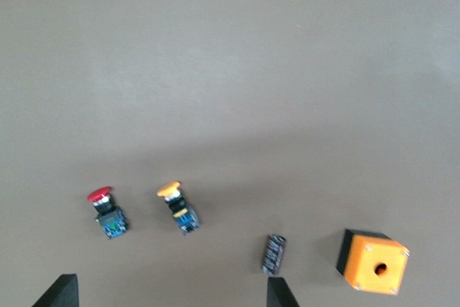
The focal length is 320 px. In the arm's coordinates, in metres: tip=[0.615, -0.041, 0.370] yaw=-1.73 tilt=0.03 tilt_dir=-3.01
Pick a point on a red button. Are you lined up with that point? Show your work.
Red button: at (101, 193)
Going straight down, the gripper lands at: (186, 172)
Error right in the image ≈ -0.135 m
Error up in the image ≈ -0.029 m
Image right, in the arm's axes = (cos(yaw), sin(yaw)) = (cos(-1.73), sin(-1.73)) = (-0.159, -0.987)
Image up, in the arm's axes = (-sin(yaw), cos(yaw)) = (0.987, -0.159)
Move = error right · image right + error up · image up = -0.135 · (-0.159, -0.987) + (-0.029) · (0.987, -0.159) = (-0.007, 0.138) m
New position = tip + move = (0.615, -0.041) + (-0.007, 0.138) = (0.608, 0.097) m
Distance to move = √((-0.007)² + 0.138²) = 0.138 m
Lined up (within 0.02 m)? 0.138 ≥ 0.02, so no
